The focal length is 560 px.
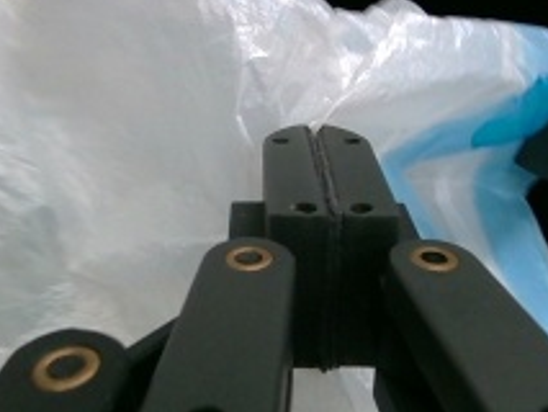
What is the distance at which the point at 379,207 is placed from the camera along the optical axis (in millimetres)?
70

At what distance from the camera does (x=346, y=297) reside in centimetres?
7.0

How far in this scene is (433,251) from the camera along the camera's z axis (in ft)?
0.200

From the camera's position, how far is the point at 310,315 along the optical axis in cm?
7.1

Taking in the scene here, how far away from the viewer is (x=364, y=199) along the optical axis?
0.234ft
